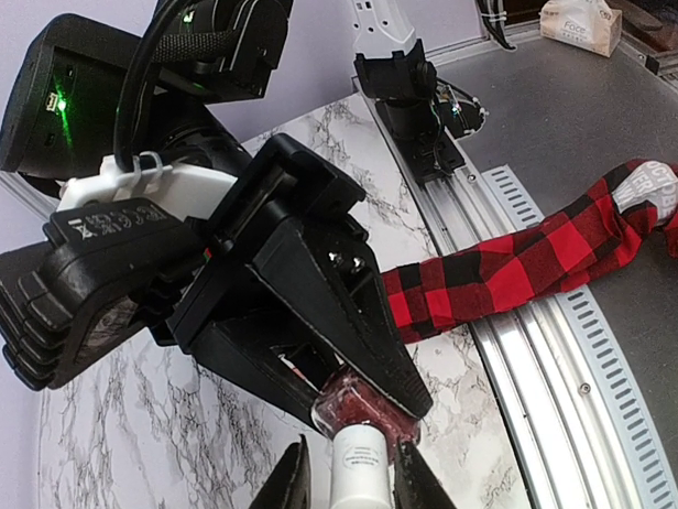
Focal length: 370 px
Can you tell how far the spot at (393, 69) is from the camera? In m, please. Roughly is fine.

0.38 m

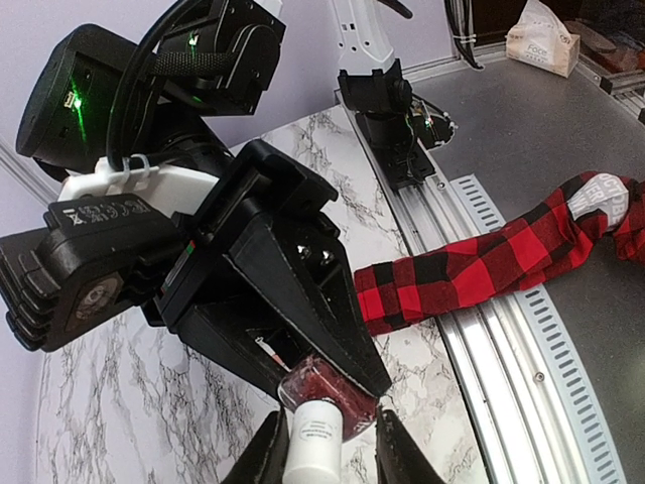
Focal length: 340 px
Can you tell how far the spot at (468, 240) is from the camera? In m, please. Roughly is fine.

0.35 m

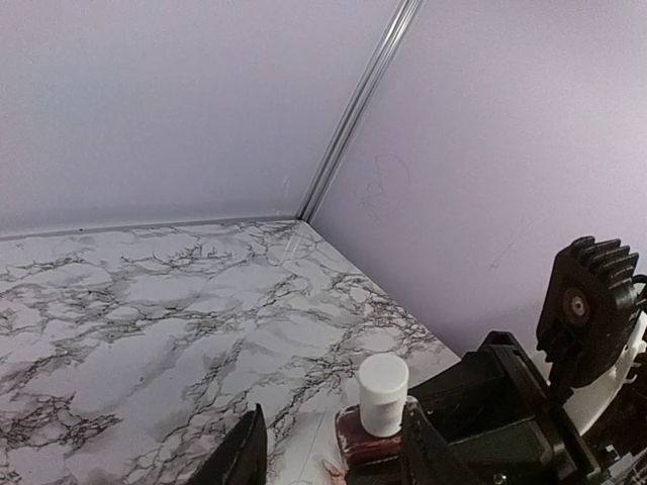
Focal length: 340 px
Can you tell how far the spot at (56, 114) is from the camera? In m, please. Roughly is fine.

0.34 m

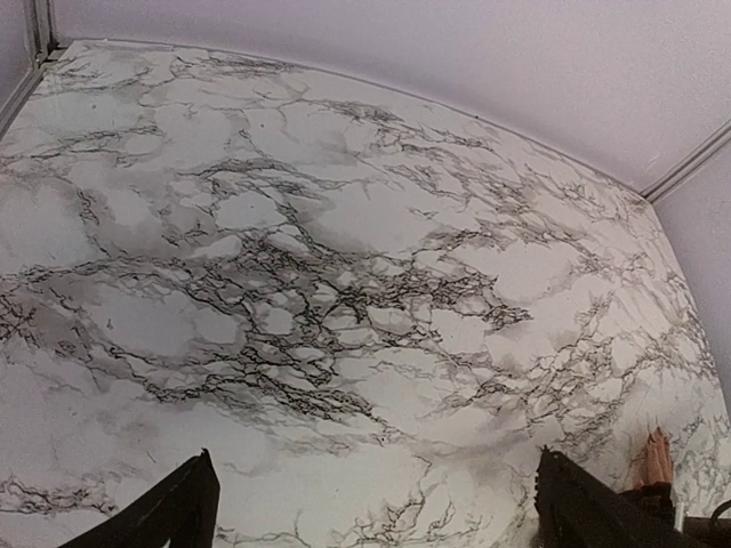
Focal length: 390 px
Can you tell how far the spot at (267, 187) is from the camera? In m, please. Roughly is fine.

0.32 m

